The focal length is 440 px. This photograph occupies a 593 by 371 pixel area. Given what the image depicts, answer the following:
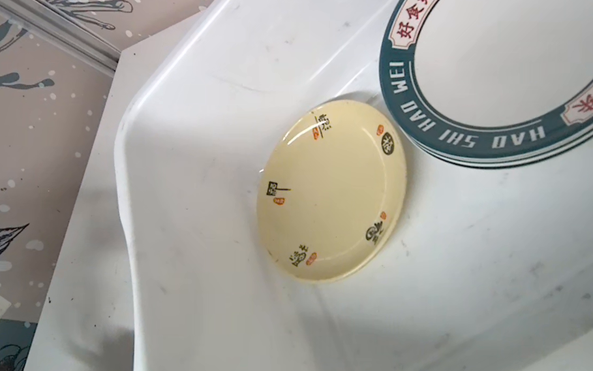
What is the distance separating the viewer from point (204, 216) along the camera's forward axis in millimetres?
375

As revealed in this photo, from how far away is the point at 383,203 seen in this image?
1.148 ft

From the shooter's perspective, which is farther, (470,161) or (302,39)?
(302,39)

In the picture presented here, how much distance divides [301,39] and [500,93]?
0.163m

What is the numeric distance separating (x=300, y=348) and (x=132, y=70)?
1.864ft

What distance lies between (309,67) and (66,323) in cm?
49.2

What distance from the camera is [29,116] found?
2.428 ft

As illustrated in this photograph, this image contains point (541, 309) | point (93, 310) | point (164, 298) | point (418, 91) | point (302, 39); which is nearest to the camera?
point (541, 309)

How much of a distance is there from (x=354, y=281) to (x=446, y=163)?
0.110 metres

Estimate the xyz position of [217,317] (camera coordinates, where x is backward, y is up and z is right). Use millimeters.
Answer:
(-319, -87, -57)

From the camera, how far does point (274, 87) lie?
395 mm

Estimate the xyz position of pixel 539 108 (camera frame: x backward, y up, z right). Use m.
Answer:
(-0.277, 0.046, 0.152)

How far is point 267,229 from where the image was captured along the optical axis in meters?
0.408

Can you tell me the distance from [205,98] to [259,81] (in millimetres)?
50

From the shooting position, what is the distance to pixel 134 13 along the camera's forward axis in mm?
719

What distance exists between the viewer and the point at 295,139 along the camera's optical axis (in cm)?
42.1

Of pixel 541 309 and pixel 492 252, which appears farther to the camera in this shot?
pixel 492 252

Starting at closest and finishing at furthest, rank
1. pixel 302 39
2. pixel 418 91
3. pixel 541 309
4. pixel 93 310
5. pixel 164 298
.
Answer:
pixel 541 309 < pixel 164 298 < pixel 418 91 < pixel 302 39 < pixel 93 310

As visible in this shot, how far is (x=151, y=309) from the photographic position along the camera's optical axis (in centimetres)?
28.3

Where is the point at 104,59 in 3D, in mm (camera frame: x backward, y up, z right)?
(-822, 227, -368)

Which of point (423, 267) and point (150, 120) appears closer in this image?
point (423, 267)

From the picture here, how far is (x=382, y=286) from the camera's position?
13.22 inches

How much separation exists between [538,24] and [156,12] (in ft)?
1.939
